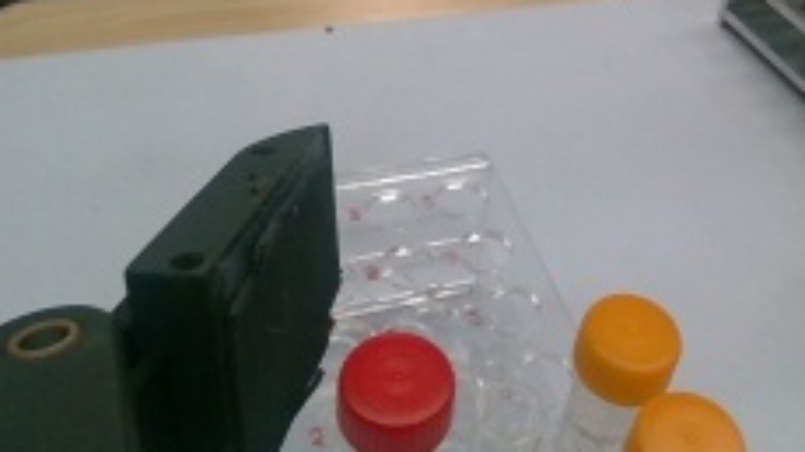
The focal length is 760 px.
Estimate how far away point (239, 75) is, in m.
0.410
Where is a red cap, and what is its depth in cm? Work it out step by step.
Position in the image: (397, 383)
Endpoints: (341, 397), (453, 397)
Size in the image = 453 - 341 = 112 px
Real size ≈ 1.9 cm
Distance from the camera = focal length * real size / size in the image = 760 * 1.9 / 112 = 12.9 cm
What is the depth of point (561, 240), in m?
0.341
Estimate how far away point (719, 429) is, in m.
0.138
